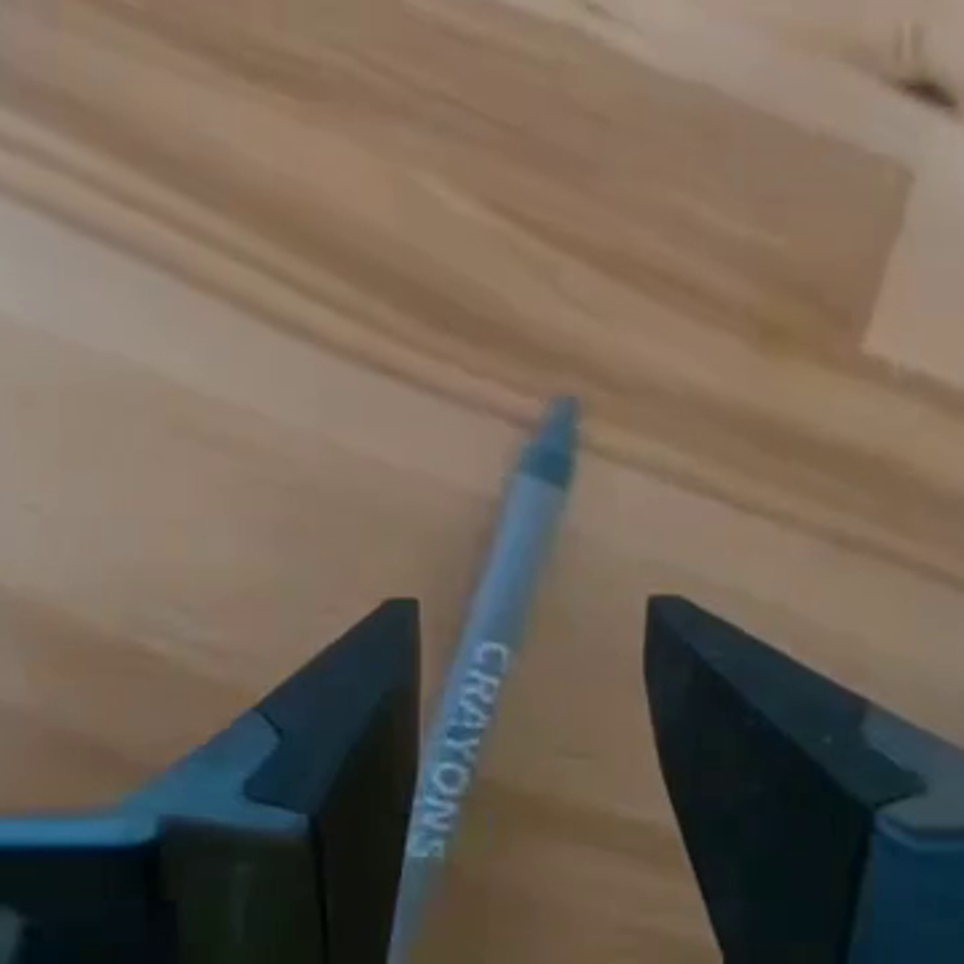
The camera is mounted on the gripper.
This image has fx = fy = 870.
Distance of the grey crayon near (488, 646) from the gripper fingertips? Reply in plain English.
Close to 0.9 inches.

